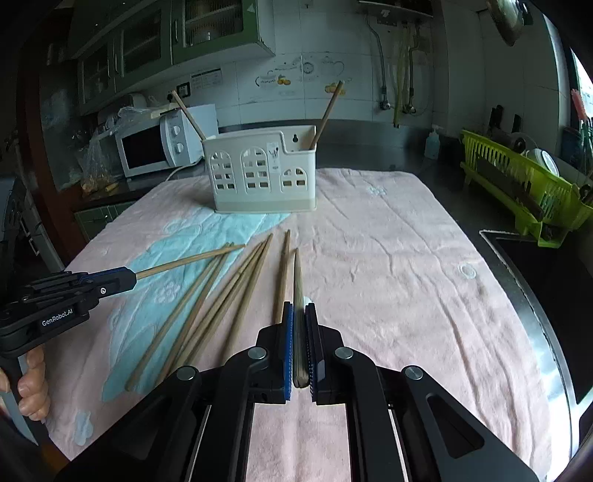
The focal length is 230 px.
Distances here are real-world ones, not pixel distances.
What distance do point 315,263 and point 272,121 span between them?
0.997m

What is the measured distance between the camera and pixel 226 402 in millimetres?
49

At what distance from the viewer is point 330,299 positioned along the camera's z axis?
0.789ft

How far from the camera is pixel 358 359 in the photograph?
2.66 inches

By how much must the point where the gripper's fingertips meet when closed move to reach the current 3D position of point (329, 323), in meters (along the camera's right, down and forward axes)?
(0.032, 0.033, 0.087)

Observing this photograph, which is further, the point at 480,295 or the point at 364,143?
the point at 364,143

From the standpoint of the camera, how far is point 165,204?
1.593ft

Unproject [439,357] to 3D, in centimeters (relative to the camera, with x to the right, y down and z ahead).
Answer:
(13.6, 9.9, 16.8)

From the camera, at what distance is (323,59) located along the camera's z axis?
0.787 m

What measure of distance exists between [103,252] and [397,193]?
638 mm

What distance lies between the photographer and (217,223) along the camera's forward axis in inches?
15.25

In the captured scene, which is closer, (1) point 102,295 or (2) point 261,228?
(1) point 102,295

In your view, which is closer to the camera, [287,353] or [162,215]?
[287,353]

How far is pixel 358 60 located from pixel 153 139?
1003 millimetres

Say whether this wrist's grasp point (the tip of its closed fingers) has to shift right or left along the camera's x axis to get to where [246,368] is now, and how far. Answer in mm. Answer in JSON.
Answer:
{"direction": "left", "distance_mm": 16}

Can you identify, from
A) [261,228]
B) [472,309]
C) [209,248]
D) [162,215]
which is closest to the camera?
[472,309]

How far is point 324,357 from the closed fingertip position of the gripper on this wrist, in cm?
5.8

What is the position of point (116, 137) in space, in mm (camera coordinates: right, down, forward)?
(-852, -547, 732)

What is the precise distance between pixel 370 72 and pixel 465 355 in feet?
3.832

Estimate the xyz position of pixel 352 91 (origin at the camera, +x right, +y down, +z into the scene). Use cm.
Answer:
(27.2, -77.5, 87.5)

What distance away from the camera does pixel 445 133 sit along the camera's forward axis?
77.5 cm

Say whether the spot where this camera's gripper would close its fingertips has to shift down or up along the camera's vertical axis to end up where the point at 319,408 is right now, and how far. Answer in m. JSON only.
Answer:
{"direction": "down", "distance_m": 0.086}

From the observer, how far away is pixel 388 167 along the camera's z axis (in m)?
0.682

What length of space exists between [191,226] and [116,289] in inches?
10.11

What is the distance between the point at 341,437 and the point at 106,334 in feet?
0.927

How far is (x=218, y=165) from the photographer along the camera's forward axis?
363 millimetres

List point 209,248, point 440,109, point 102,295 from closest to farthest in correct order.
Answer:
point 102,295 < point 209,248 < point 440,109
